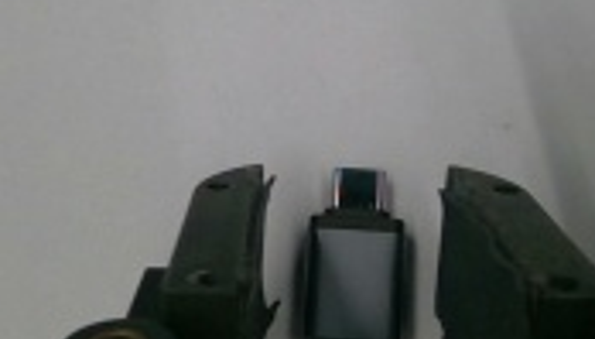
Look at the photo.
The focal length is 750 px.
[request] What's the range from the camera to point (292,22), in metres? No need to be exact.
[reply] Roughly 0.13 m from the viewpoint.
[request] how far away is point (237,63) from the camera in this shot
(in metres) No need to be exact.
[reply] Approximately 0.13 m.
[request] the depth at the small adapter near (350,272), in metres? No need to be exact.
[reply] The camera is 0.11 m from the small adapter near (350,272).
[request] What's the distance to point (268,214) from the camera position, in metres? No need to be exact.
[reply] About 0.12 m.
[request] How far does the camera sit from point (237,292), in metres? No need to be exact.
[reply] 0.07 m from the camera.
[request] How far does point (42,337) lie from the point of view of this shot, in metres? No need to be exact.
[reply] Close to 0.11 m.
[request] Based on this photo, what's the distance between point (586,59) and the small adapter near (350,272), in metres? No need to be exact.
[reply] Approximately 0.05 m.
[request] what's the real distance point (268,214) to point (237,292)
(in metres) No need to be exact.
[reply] About 0.05 m apart.
